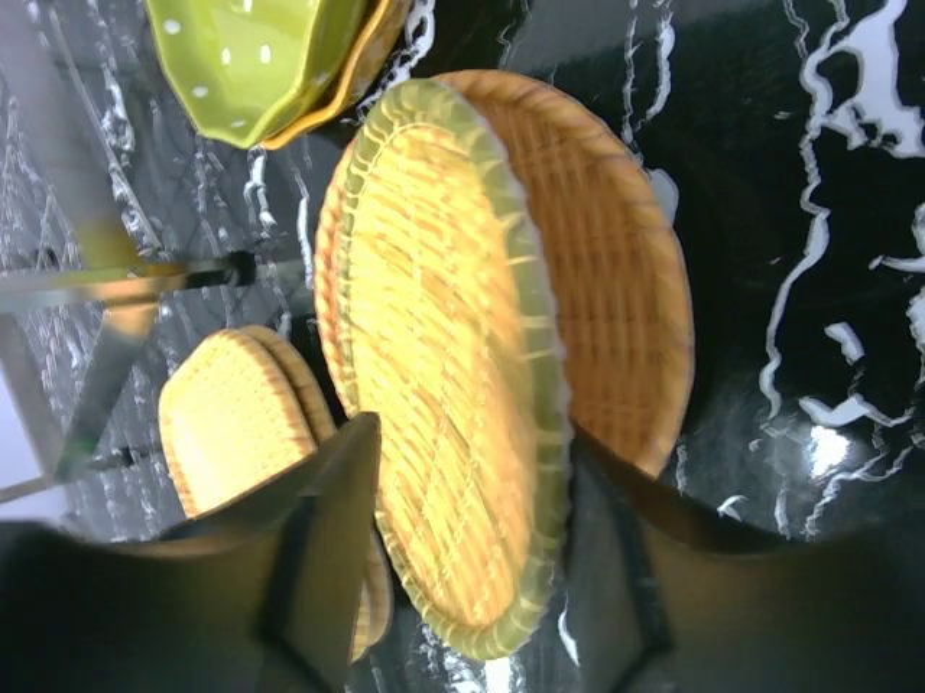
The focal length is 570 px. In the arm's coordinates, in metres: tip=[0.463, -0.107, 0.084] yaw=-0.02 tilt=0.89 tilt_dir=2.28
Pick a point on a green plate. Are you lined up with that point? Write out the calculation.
Green plate: at (249, 64)
Where the gripper would land if lowered vertically: (577, 373)
Error right in the picture ≈ -0.164 m
Error up in the picture ≈ 0.121 m
Picture right, in the arm's axes = (cos(yaw), sin(yaw)) = (cos(-0.02), sin(-0.02)) = (1.000, -0.020)
Picture up, in the arm's axes = (-sin(yaw), cos(yaw)) = (0.020, 1.000)
Move = error right × picture right + error up × picture up = -0.164 × (1.000, -0.020) + 0.121 × (0.020, 1.000) = (-0.162, 0.124) m
Target = tip + move = (0.463, -0.107) + (-0.162, 0.124) = (0.301, 0.017) m
Distance to move = √((-0.162)² + 0.124²) = 0.204 m
Lined up (within 0.02 m)? 0.204 ≥ 0.02, so no
